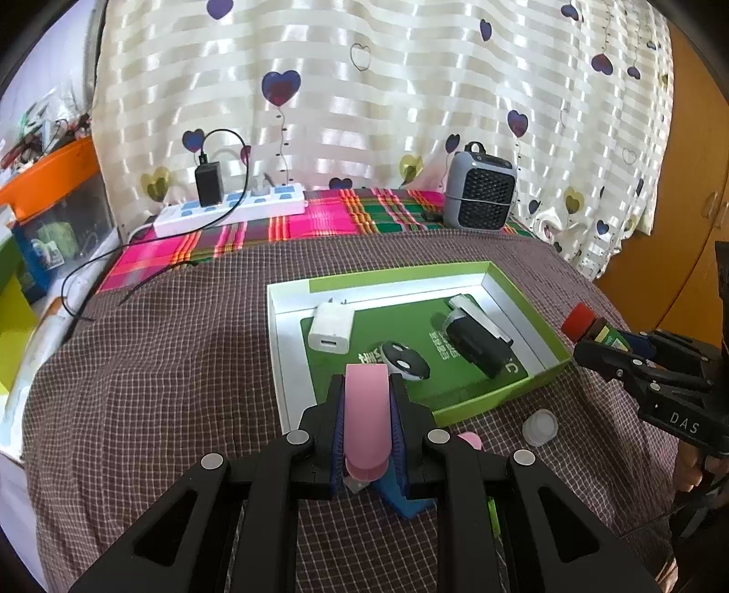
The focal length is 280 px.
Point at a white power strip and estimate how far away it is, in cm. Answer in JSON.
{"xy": [262, 206], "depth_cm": 39.1}
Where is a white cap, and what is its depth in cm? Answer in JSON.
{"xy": [540, 427], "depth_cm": 17.0}
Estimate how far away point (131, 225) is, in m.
0.373
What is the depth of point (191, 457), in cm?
14.9
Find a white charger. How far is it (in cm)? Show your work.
Position in the image: (331, 328)
Edge pixels: (326, 353), (334, 303)
Size in the image = √((334 - 326)² + (353 - 303)²) = 51 px
True size ≈ 4.4 cm
Distance = focal length × true size / size in the image = 280 × 4.4 / 51 = 24.2 cm
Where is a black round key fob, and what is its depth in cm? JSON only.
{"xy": [406, 361], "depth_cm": 20.2}
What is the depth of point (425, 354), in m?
0.234
